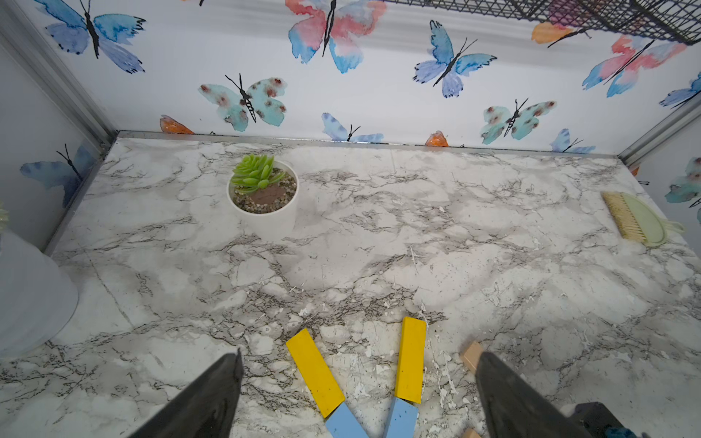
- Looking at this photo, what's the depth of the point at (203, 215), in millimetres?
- 388 mm.
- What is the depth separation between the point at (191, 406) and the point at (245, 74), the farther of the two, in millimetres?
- 350 mm.
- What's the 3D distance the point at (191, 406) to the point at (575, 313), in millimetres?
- 519 mm.
